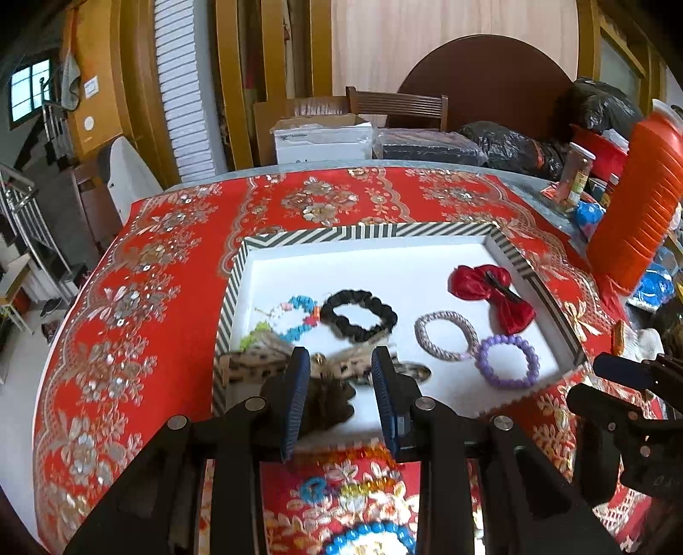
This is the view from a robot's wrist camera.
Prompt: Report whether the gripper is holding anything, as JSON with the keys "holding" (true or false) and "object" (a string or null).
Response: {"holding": false, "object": null}

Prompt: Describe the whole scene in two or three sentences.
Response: A robot gripper with dark jaws reaches over a table covered by a red cloth with an ornate floral pattern. On the table is a white tray holding hair accessories and bracelets, with more beaded items on the cloth in front of it. Behind the table are chairs, a white box, black plastic bags and wooden panelling, with a staircase off to the left.

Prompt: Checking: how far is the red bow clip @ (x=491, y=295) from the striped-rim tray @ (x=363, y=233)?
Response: Somewhere around 0.165 m.

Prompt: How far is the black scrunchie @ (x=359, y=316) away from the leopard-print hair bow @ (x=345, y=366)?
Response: It comes to 0.075 m.

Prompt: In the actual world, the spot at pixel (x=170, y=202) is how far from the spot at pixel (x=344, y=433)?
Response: Around 0.546 m.

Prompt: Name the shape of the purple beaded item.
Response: A round ring

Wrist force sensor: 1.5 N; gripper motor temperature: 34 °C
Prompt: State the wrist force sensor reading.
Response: 1.5 N

